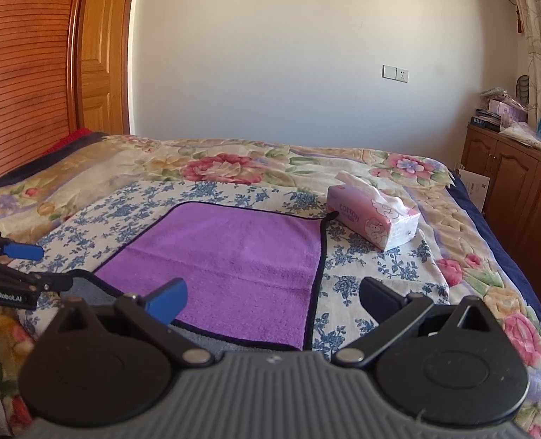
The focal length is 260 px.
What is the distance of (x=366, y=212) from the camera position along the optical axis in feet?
1.33

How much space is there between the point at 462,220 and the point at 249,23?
5.448ft

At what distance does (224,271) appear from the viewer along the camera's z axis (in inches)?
13.02

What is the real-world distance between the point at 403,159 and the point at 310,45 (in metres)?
1.03

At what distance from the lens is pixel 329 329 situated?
25.8 cm

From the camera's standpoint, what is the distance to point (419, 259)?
1.232 feet

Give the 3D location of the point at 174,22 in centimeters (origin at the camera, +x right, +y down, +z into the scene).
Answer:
(-70.8, -144.1, 140.6)

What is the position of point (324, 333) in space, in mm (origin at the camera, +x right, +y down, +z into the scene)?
(57, 121, 253)

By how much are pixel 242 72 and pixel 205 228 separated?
1499 mm

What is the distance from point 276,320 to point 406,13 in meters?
1.86

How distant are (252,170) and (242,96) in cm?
110.5

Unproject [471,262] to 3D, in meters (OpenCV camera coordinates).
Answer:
(0.395, 0.087, 0.397)

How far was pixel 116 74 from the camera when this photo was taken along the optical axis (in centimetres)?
150.6

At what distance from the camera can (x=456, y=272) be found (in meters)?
0.37

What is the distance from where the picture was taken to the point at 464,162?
1.41 meters

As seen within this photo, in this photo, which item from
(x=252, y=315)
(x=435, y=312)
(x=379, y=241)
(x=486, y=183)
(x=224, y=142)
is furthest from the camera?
(x=486, y=183)

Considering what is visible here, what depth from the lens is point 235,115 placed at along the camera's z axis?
1699 millimetres

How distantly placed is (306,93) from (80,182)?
140.3 centimetres

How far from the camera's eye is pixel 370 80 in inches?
55.02

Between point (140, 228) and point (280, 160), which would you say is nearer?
point (140, 228)

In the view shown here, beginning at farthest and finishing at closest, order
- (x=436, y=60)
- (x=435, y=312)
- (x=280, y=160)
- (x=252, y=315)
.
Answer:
(x=436, y=60) > (x=280, y=160) > (x=252, y=315) > (x=435, y=312)

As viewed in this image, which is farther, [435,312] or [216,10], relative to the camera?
[216,10]

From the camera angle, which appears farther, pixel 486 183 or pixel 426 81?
pixel 426 81
